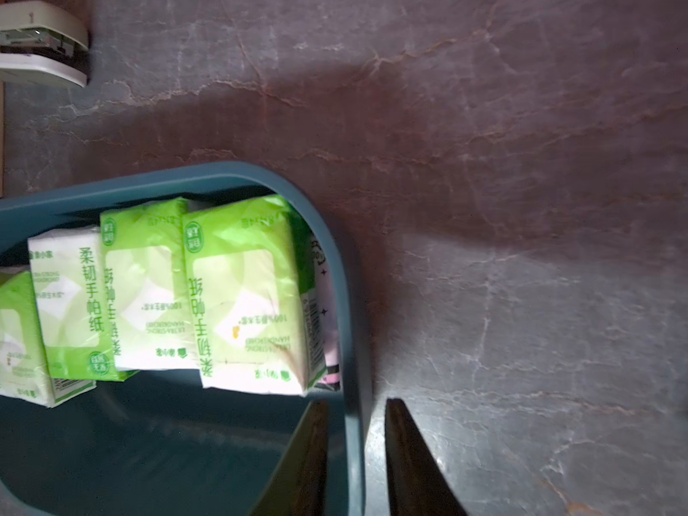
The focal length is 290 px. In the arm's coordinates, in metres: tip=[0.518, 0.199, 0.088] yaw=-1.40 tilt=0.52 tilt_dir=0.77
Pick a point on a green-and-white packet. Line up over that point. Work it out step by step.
Green-and-white packet: at (250, 271)
Where the gripper would land: (359, 406)
Gap right in the picture ≈ -0.046 m
Gap up in the picture ≈ 0.043 m
Picture right, in the arm's axes = (cos(yaw), sin(yaw)) = (cos(-1.40), sin(-1.40)) = (0.170, -0.985)
Picture up, in the arm's axes = (-sin(yaw), cos(yaw)) = (0.985, 0.170)
Move = gap right × picture right + gap up × picture up = -0.046 × (0.170, -0.985) + 0.043 × (0.985, 0.170) = (0.035, 0.053) m
Goal = tip + move = (0.518, 0.199) + (0.035, 0.053) = (0.553, 0.252) m
Length of the move = √(0.035² + 0.053²) = 0.064 m
Lined up before moving (within 0.02 m)? 0.064 ≥ 0.02, so no
